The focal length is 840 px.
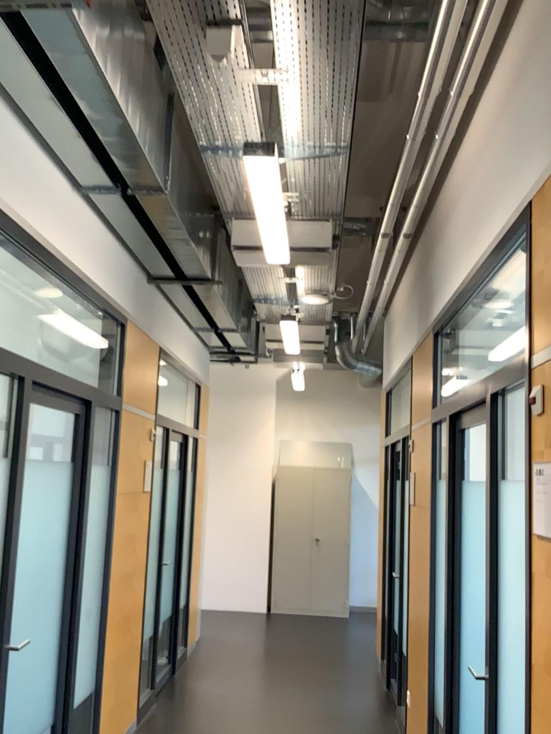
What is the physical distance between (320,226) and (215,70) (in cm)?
183

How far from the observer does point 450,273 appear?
166 inches

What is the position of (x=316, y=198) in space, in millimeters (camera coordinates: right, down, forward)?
(218, -891, 4437)

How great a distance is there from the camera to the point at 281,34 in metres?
2.89

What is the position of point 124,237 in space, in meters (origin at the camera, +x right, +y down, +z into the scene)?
(-0.83, -0.71, 4.60)

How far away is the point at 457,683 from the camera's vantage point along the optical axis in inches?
154

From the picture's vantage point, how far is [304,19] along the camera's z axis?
109 inches

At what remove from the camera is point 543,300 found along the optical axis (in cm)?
229

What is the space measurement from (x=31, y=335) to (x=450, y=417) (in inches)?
79.4

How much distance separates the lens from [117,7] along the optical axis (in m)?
2.60

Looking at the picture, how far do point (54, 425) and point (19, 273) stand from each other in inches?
32.3

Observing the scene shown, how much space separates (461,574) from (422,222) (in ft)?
6.75

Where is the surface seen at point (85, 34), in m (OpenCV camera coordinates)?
(-0.57, -1.00, 2.50)

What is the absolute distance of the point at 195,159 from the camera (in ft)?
13.8

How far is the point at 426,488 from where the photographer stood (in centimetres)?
452

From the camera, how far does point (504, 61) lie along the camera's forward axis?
3.03 meters

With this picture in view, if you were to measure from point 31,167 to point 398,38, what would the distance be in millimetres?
1808
